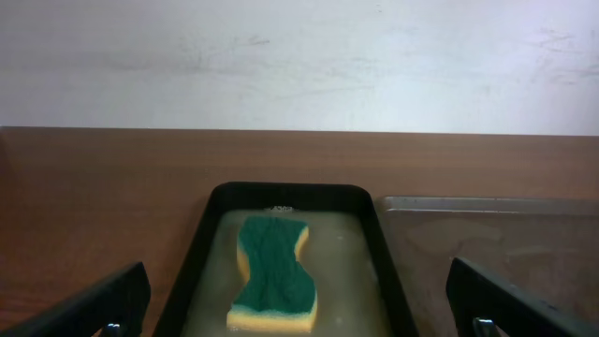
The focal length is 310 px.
Could you tell me how far apart the spot at [341, 239] and the spot at [549, 254] really are? Write numbers in words. Twenty-four centimetres
Which is closer to where the photo was taken from, the spot at [46, 282] or the spot at [363, 45]? The spot at [46, 282]
In three-dimensional space, how far apart are the spot at [363, 45] and the spot at [298, 218]? Write numbers in words. Thirty-six centimetres
Give me the depth of the spot at [549, 254]. Write numbers in words. Thirty-four centimetres
Camera-to-spot at [298, 218] range? Write numbers in words. Thirty-seven centimetres
Guess how far the spot at [341, 239] is from the lens. Write numbers in words. Thirty-five centimetres
What's the depth to the spot at [546, 300]? Write numbers in words. Twenty-nine centimetres
